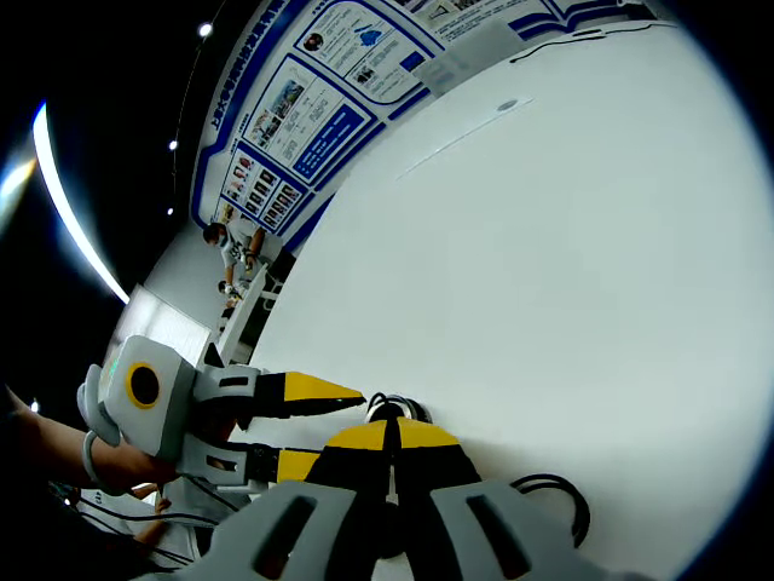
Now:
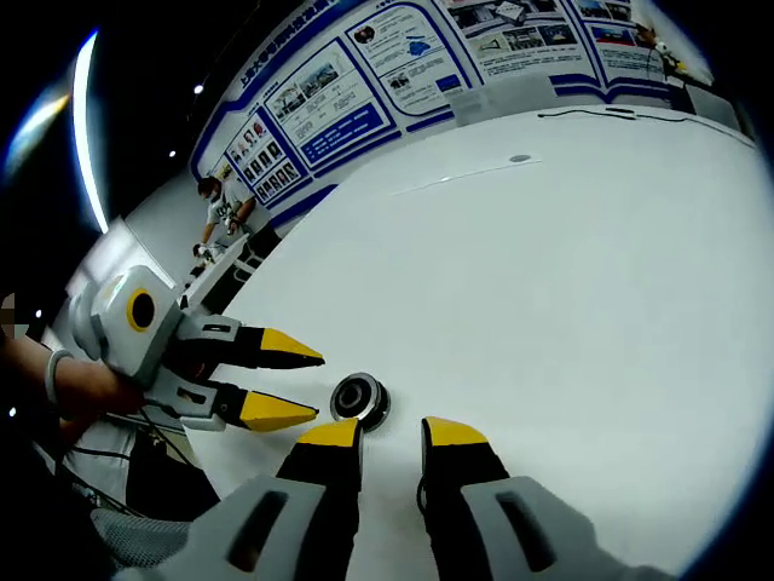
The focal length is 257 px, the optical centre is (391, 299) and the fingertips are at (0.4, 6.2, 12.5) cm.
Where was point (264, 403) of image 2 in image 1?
[299, 461]
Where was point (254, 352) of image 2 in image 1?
[279, 404]
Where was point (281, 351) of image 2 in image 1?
[308, 399]
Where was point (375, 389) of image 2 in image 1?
[409, 413]
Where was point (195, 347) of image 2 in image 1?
[217, 406]
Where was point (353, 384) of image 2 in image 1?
[384, 411]
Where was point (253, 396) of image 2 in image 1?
[286, 454]
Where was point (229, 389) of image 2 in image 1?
[259, 450]
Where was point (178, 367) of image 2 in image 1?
[204, 432]
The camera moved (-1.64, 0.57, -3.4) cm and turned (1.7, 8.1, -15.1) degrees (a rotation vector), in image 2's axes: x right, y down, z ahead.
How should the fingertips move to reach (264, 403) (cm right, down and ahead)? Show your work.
Match in image 1: (299, 461)
Lens distortion: too large to triangulate
Estimated depth ≈ 13.5 cm
Right of the camera ≈ -7.9 cm
Down from the camera ≈ 6.4 cm
Offset = (right, down, depth) − fingertips = (-7.9, 6.4, 13.5) − (0.4, 6.2, 12.5) = (-8.3, 0.2, 1.0) cm
Between the fingers? no
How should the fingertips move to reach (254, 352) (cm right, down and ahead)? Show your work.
Match in image 1: (279, 404)
Lens distortion: too large to triangulate
Estimated depth ≈ 16.2 cm
Right of the camera ≈ -9.8 cm
Down from the camera ≈ 3.8 cm
Offset = (right, down, depth) − fingertips = (-9.8, 3.8, 16.2) − (0.4, 6.2, 12.5) = (-10.2, -2.4, 3.7) cm
Between the fingers? no
